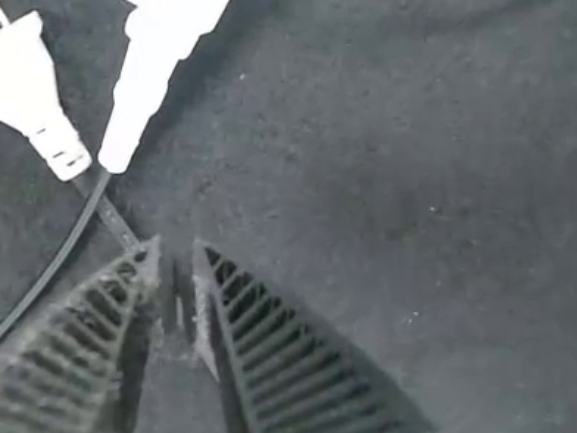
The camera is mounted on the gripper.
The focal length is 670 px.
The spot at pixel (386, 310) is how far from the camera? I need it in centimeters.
19.7 centimeters
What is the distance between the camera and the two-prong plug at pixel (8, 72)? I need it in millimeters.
151 millimeters
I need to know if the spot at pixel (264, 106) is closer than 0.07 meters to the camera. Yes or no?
No
